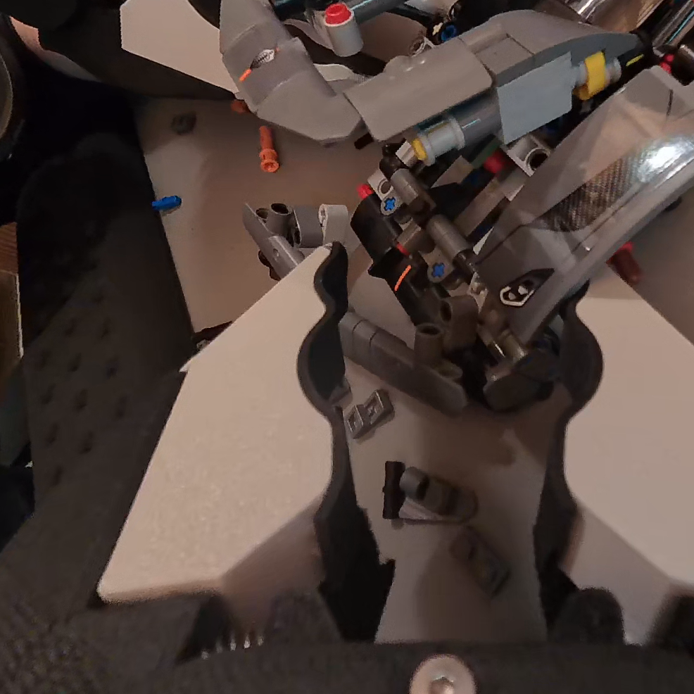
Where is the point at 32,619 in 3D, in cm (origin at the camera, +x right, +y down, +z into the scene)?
(-3.1, 2.7, 6.8)

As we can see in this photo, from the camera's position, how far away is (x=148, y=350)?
252mm

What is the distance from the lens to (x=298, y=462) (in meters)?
0.079

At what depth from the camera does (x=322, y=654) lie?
0.182ft

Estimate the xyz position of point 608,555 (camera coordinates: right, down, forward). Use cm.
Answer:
(3.2, 2.5, 6.5)

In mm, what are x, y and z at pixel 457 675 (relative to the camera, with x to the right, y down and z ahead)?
(11, 30, 54)

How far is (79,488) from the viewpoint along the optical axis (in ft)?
0.265

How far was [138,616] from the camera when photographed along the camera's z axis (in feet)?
0.217

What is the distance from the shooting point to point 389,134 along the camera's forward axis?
0.100 m

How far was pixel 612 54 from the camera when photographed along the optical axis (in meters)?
0.097

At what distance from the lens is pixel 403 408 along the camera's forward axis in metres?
0.177

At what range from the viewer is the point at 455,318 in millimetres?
123
